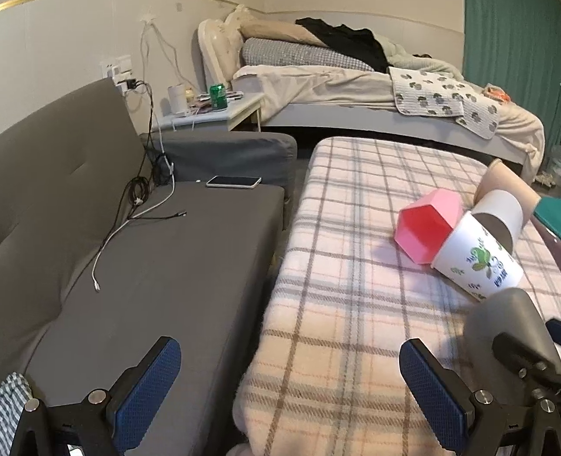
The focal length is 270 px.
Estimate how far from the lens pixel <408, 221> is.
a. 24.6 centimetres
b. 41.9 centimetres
a. 24.6 centimetres

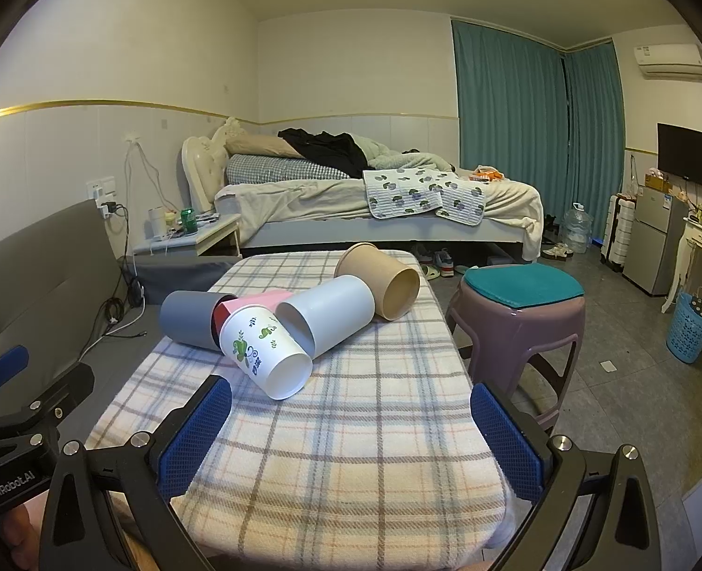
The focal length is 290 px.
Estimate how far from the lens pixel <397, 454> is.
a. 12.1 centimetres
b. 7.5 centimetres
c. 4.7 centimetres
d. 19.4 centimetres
d. 19.4 centimetres

